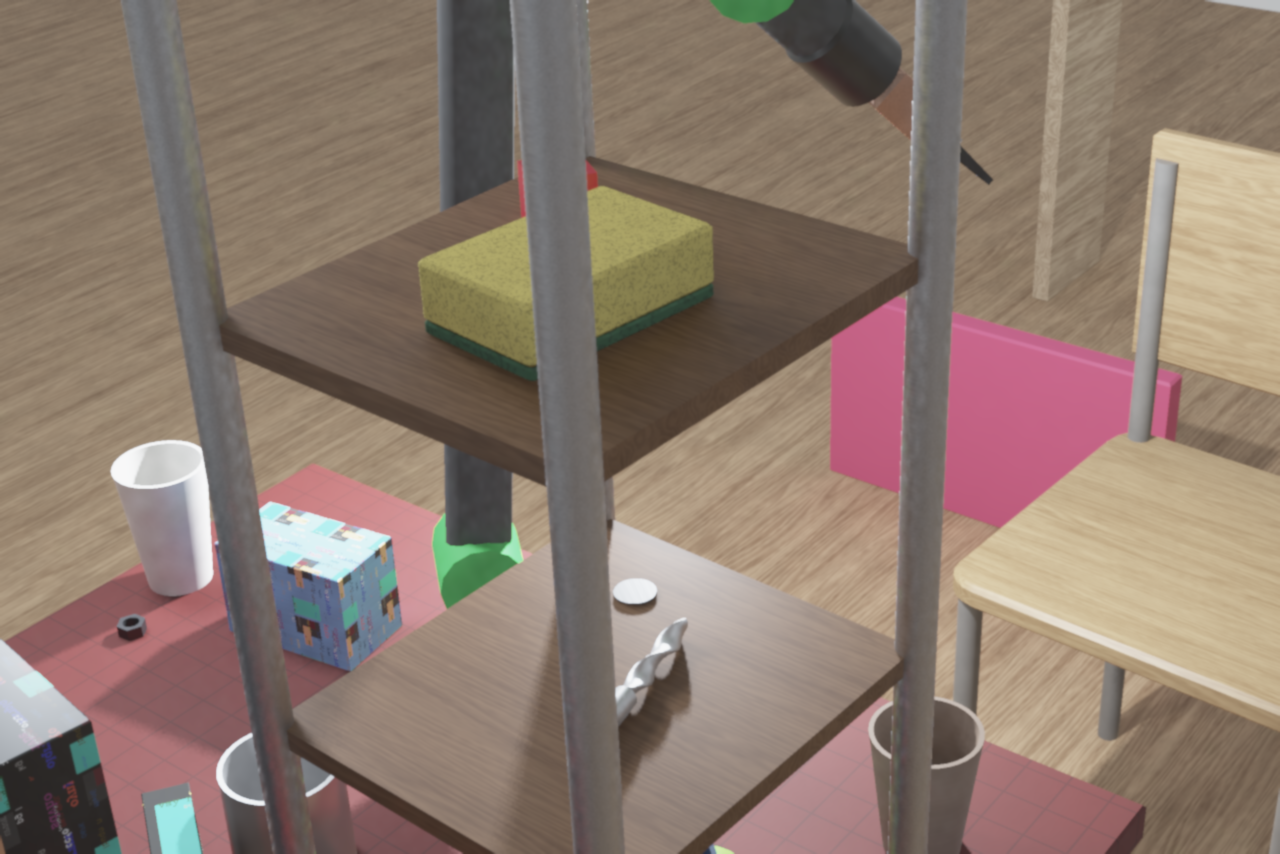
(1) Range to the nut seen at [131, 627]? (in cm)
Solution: 143
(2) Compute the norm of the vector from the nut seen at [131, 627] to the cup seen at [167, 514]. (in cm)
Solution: 9
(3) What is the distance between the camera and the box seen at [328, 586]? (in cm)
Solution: 135
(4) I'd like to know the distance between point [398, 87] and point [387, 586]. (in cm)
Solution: 371
